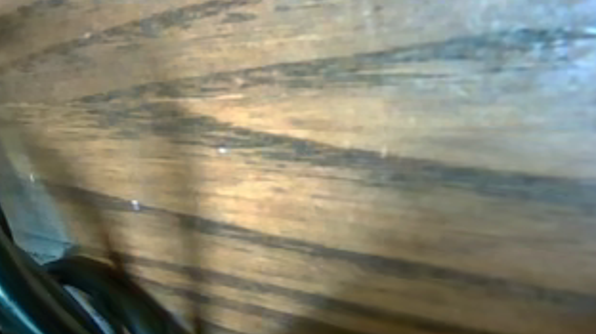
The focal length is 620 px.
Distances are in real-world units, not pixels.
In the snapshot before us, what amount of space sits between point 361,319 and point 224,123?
2.7 cm

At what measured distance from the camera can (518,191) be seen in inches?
2.23

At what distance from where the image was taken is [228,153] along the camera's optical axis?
0.237 ft

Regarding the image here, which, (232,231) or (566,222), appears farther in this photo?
(232,231)

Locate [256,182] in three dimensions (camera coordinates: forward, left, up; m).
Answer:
(0.072, 0.005, -0.002)

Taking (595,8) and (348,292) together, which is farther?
(348,292)

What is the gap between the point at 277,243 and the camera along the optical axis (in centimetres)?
7.3

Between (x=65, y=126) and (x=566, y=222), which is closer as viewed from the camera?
(x=566, y=222)

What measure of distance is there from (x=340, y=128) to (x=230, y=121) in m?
0.014

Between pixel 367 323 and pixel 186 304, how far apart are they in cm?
2.8

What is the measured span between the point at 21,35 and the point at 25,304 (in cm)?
3.9

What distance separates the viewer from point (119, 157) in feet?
0.271

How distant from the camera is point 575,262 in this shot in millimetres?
56

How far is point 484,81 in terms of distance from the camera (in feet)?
0.181

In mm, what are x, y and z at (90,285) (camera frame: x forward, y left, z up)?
(91, 32, -18)

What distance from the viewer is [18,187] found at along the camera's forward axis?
0.099 metres

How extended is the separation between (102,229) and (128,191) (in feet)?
0.035

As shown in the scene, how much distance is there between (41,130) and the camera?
90 mm

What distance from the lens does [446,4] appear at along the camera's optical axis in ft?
0.180

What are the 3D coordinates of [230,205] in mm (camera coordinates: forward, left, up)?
(75, 8, -5)
